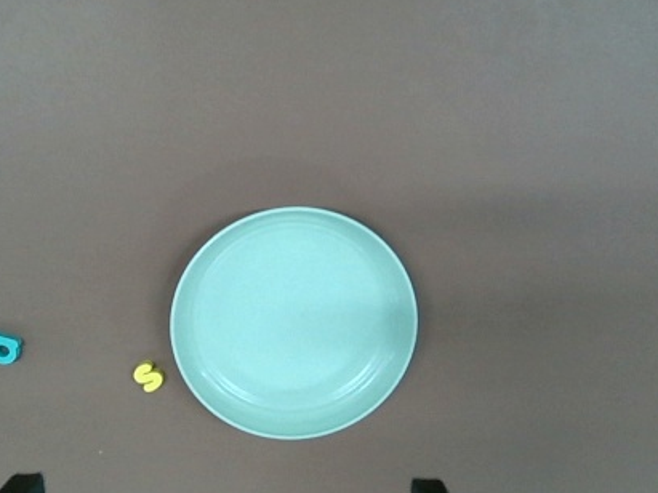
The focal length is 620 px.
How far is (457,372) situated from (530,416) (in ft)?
0.27

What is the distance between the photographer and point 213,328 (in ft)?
1.64

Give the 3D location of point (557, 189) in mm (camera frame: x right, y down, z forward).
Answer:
(183, -45, 518)

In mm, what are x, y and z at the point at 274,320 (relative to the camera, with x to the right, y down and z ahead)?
(-45, 61, 507)

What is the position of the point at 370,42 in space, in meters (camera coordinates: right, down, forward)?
(0.030, -0.153, 0.475)

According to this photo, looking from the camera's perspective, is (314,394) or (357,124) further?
(314,394)

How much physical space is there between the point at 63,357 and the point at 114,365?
43mm

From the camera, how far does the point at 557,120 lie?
19.91 inches

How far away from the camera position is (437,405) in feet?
1.79

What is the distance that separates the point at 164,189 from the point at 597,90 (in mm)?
347

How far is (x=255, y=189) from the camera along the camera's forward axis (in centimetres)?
48.8

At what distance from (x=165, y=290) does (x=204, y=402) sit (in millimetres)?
97

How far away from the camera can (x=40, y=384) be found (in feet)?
1.64

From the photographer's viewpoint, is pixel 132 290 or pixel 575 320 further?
pixel 575 320

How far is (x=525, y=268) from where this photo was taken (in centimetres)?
52.8

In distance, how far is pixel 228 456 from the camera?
0.53m

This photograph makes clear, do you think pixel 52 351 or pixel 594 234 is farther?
pixel 594 234

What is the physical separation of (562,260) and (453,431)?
0.17 meters

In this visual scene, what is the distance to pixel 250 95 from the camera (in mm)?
472

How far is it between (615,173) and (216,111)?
1.058 ft

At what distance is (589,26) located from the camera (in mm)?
493
